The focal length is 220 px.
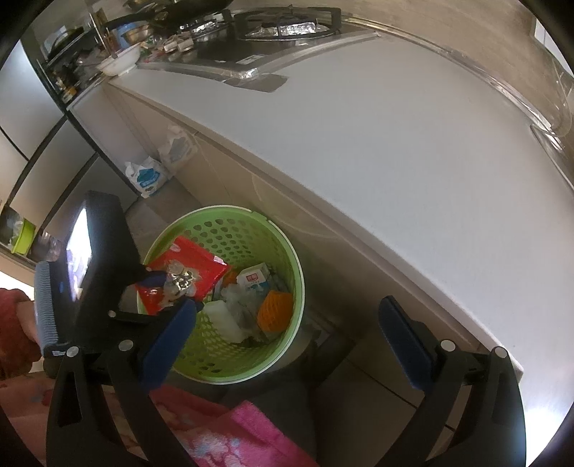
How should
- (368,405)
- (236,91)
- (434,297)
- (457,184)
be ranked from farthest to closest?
(368,405)
(236,91)
(457,184)
(434,297)

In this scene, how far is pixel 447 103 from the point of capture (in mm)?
201

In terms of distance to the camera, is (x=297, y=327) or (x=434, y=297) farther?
(x=297, y=327)

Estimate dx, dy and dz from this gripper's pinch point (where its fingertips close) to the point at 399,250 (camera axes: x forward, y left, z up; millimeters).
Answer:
(2, -72, 28)

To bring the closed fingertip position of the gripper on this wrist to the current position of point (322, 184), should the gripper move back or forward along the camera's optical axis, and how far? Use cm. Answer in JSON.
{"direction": "forward", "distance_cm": 2.6}

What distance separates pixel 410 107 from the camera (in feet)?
0.635

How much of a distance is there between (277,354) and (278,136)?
244 millimetres

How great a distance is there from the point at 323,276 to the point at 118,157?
142.3 centimetres

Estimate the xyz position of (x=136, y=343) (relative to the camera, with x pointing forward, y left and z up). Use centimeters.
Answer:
(6.4, 5.8, -4.1)

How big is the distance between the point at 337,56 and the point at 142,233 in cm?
138.4

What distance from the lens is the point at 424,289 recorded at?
129 millimetres

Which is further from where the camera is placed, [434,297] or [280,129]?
[280,129]

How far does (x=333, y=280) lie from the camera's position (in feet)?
1.063

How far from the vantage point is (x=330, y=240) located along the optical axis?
0.731 ft

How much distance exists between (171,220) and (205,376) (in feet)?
3.794

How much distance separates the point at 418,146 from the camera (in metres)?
0.168

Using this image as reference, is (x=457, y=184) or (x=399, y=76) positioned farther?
(x=399, y=76)

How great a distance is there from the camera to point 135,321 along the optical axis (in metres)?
0.140

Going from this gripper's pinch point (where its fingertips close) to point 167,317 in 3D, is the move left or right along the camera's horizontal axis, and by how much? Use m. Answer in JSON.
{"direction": "left", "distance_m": 0.055}

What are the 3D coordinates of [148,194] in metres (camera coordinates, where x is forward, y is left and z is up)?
(1.275, 0.937, 0.285)

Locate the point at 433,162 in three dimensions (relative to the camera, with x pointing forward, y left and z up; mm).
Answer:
(159, -133, 67)

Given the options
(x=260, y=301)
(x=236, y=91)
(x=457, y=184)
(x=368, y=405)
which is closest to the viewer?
(x=457, y=184)

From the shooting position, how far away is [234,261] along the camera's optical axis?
0.514m

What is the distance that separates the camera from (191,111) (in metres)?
0.218

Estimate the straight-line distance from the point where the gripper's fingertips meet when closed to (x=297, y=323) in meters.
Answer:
0.148

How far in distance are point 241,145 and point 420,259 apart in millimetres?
168

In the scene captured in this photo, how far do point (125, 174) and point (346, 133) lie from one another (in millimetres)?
1506
